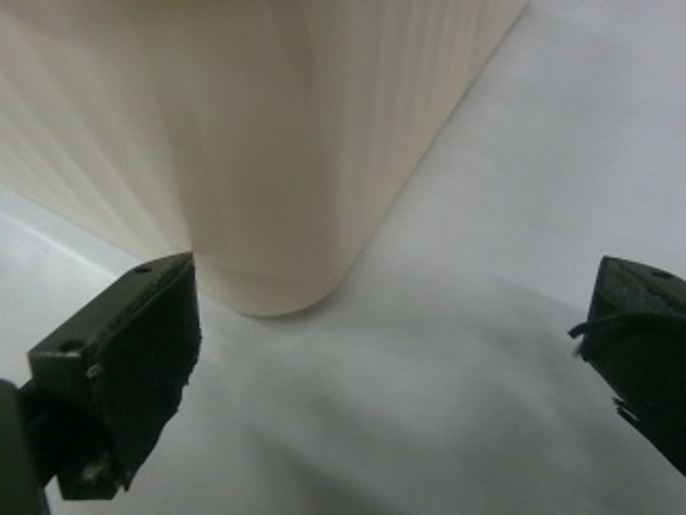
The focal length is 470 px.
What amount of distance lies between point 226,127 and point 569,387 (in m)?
0.120

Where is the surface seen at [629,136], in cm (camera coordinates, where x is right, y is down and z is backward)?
(11.8, -5.0, -19.1)

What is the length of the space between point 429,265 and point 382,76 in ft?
0.248

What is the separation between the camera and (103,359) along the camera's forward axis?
0.064 meters

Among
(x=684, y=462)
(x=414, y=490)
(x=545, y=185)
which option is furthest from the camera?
(x=545, y=185)

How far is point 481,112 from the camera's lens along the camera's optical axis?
19.5 cm

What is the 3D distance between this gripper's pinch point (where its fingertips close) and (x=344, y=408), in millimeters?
39

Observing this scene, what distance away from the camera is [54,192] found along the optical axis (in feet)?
0.461

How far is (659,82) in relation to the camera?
0.213 meters

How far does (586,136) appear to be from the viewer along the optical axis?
0.190 metres

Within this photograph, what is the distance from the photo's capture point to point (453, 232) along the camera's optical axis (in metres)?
0.161

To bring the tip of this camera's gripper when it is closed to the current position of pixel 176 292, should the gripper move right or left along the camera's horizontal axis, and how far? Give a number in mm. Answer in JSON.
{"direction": "left", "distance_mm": 39}

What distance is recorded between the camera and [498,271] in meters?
0.154

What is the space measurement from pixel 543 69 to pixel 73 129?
0.658ft

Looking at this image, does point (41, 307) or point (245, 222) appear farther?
point (41, 307)

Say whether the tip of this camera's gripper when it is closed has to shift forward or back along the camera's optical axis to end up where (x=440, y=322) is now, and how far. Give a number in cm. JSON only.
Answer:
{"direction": "forward", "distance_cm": 3.1}

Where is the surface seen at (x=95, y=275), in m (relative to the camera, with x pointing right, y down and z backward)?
(-0.081, 0.006, -0.152)

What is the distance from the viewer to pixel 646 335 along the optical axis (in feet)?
0.245

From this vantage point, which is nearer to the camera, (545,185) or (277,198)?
(277,198)

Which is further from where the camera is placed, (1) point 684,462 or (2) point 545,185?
(2) point 545,185

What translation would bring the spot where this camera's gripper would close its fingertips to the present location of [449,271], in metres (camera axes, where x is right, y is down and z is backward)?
(0.026, -0.002, -0.041)

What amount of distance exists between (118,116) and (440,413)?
10.5 centimetres

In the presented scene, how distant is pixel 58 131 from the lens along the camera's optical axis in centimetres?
9.3

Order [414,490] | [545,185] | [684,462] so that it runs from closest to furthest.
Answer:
[684,462] → [414,490] → [545,185]

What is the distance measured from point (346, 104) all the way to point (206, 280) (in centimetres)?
5.9

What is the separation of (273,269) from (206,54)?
0.053 metres

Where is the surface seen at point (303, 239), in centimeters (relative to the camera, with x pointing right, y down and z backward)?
(-0.8, -0.4, -9.9)
